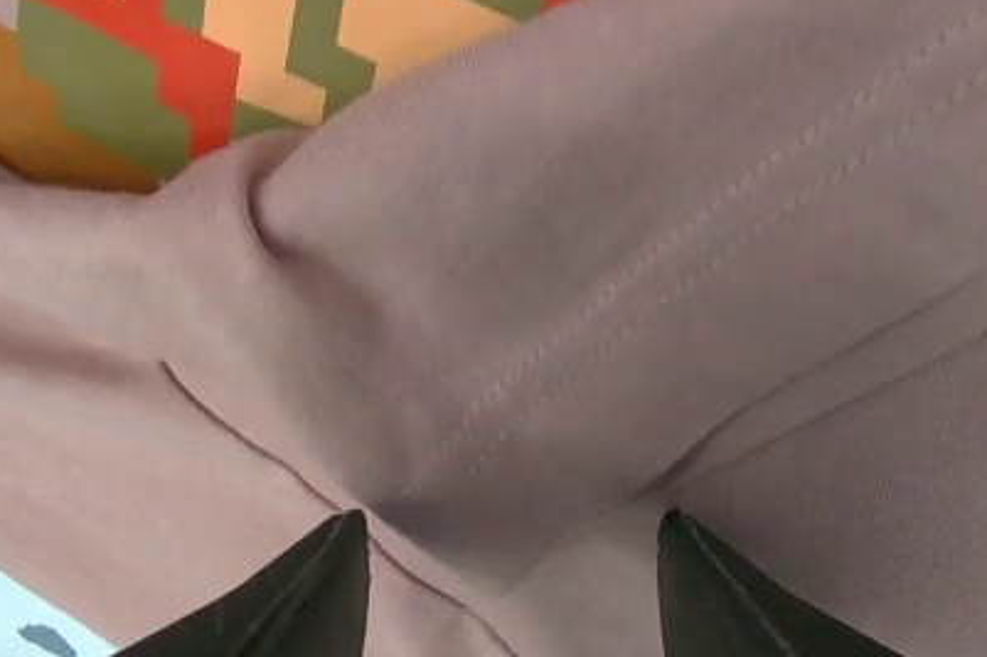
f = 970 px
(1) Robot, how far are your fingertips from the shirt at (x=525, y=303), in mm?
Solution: 36 mm
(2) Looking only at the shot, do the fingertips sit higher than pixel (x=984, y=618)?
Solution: yes
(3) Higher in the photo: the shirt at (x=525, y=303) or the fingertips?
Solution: the shirt at (x=525, y=303)
